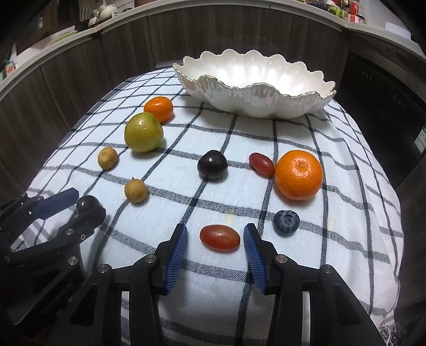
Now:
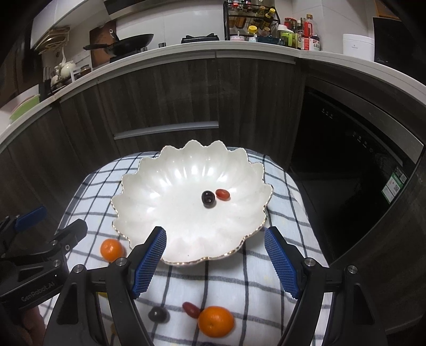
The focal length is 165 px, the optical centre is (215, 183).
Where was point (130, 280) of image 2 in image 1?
on the gripper
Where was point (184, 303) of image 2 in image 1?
[251, 154]
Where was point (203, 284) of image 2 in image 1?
[272, 144]
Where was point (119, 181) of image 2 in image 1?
[170, 77]
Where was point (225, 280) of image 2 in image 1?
[296, 145]
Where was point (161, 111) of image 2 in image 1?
[210, 46]
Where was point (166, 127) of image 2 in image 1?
hidden
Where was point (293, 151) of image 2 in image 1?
hidden
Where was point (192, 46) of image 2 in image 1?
out of view
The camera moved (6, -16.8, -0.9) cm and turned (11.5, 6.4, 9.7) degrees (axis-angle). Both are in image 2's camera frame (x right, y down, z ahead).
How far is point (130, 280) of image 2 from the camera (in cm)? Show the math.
Match in image 1: it moves with the camera, so can't triangulate
Depth: about 6.2 cm
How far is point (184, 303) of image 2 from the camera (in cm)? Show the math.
Match in image 1: (251, 154)
Lens distortion: too large to triangulate
Depth: about 18.1 cm
